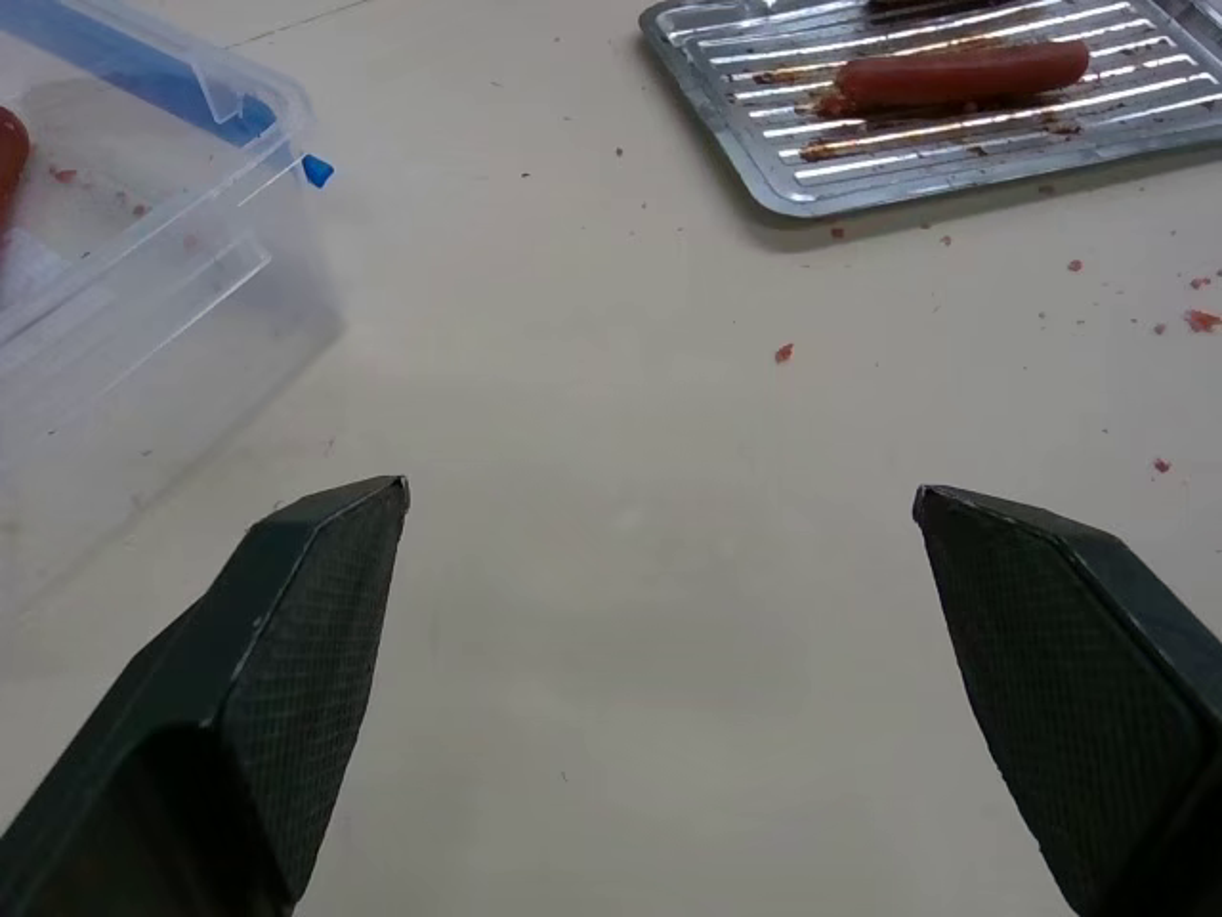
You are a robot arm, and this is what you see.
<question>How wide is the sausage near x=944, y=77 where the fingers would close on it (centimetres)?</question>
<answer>2.0 cm</answer>
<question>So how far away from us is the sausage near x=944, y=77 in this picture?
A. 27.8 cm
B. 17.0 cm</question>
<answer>A</answer>
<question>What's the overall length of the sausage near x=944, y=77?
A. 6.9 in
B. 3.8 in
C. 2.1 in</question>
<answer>B</answer>
